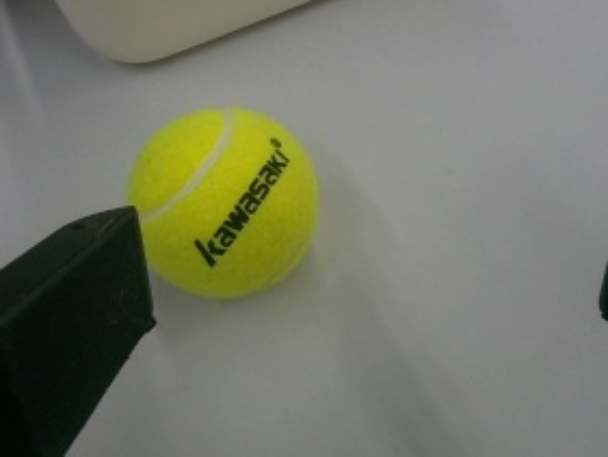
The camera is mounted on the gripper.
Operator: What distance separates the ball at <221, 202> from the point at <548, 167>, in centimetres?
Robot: ~15.7cm
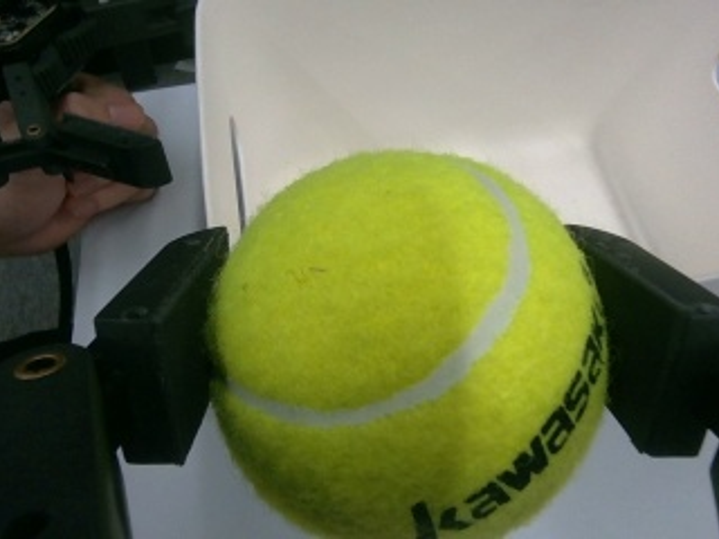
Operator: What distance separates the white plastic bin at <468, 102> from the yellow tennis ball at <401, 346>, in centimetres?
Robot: ~27.5cm
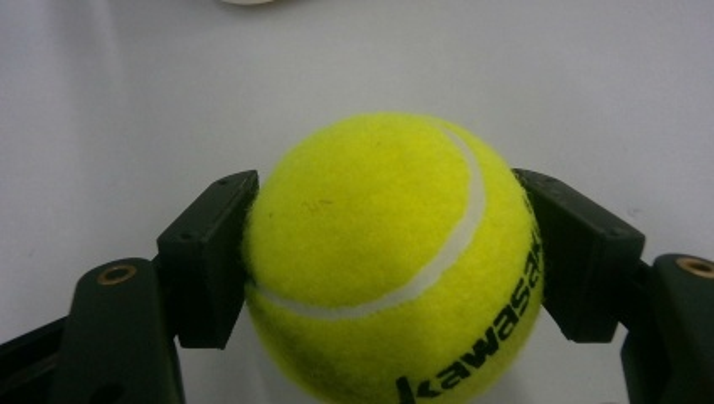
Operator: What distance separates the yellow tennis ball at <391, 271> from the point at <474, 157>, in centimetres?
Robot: ~3.0cm
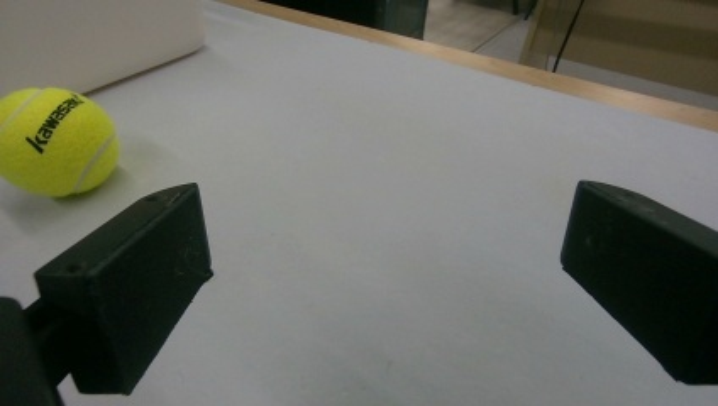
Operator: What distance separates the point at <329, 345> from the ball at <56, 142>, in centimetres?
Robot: ~18.9cm
